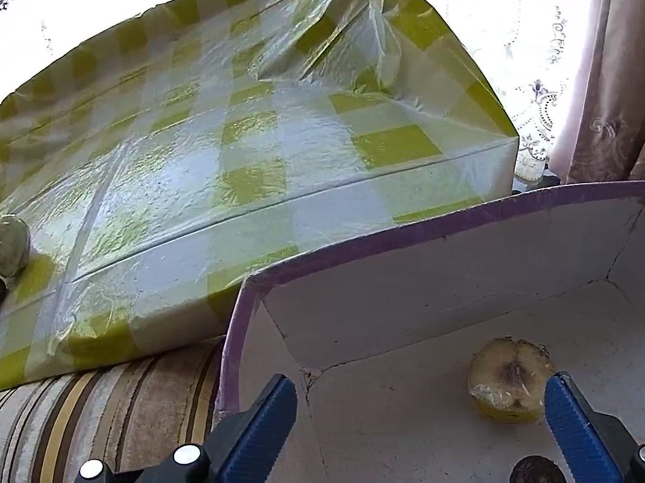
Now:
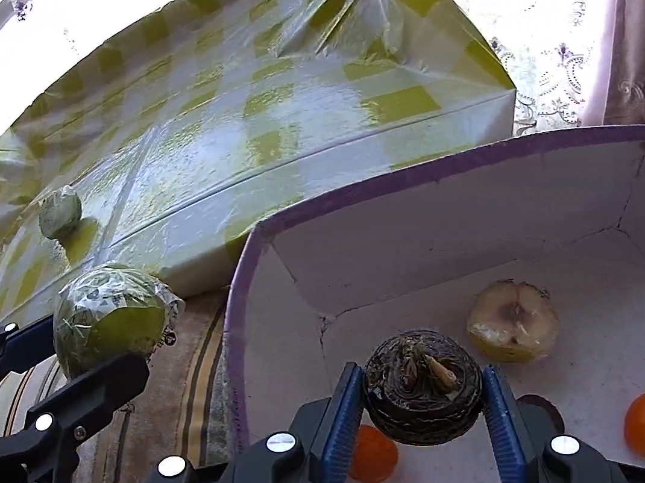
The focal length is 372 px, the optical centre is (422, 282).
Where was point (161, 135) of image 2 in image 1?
[130, 155]
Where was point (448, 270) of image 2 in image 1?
[442, 325]
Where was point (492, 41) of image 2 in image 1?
hidden
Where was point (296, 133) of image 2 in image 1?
[283, 170]
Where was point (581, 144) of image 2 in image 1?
[585, 200]
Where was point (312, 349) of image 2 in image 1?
[300, 410]
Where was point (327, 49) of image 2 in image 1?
[312, 75]
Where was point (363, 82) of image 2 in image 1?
[352, 116]
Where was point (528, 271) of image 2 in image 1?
[521, 325]
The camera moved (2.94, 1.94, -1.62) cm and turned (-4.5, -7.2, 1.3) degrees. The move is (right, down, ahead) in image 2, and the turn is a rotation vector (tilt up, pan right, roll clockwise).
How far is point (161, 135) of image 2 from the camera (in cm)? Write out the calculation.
In image 1: (130, 155)
Lens distortion: too large to triangulate
Estimated depth ≈ 34.7 cm
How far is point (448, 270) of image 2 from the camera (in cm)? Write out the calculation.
In image 1: (442, 325)
Lens distortion: small
Corrected for the turn = (442, 325) rotated by (4.5, 7.2, -1.3) degrees = (490, 295)
Disparity in x = 490 − 448 = 42 px
Pixels from centre = 490 − 422 = 68 px
Depth = (focal length × move right − pixels from centre × move ahead) ÷ disparity = (372 × 2.94 − 68 × (-1.62)) ÷ 42 = (1093.68 − (-110.16)) ÷ 42 = 1203.84 ÷ 42 = 28.7 cm
